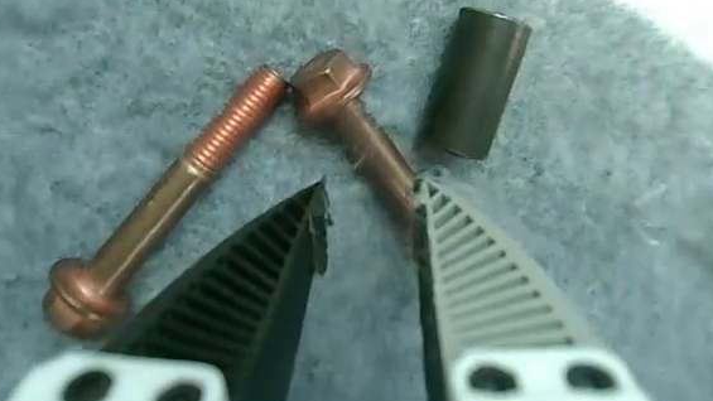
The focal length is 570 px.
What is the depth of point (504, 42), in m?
0.134
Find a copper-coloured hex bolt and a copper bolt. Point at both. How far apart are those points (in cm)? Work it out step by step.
Copper-coloured hex bolt: at (328, 85), depth: about 13.0 cm
Copper bolt: at (87, 300), depth: about 12.5 cm
Gap across the image: about 7.1 cm
Depth gap = 13.0 - 12.5 = 0.5 cm
Total distance = sqrt(gap across the image^2 + depth gap^2) = sqrt(7.1^2 + 0.5^2) = 7.1 cm
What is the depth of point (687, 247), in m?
0.169
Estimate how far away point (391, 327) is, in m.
0.155
